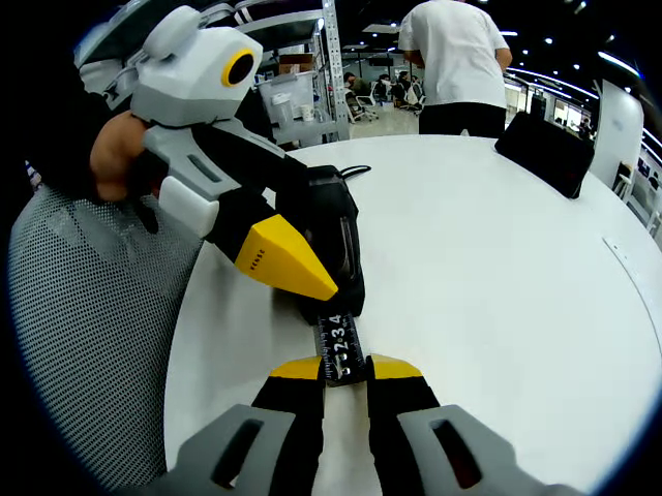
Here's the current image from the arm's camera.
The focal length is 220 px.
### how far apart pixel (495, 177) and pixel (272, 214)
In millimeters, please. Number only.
363

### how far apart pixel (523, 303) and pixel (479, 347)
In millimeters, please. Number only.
64

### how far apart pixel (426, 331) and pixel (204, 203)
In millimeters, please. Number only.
147

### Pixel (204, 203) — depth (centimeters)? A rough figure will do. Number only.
8

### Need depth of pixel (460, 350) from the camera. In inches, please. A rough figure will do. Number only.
5

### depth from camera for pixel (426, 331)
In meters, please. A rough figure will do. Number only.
0.13

